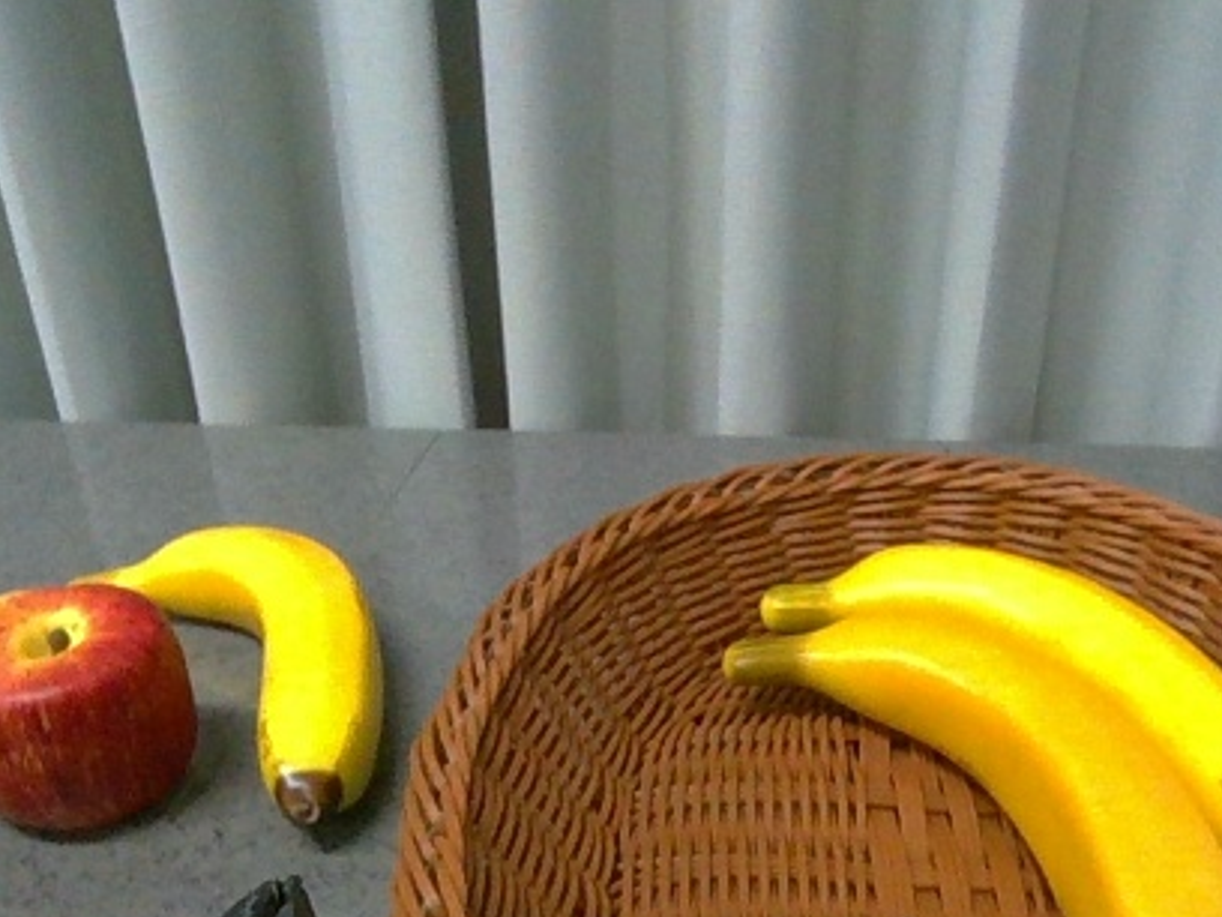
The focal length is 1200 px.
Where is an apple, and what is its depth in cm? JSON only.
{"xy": [55, 681], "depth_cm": 33.1}
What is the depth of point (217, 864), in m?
0.341
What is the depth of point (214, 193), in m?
0.606
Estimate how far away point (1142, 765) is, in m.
0.305
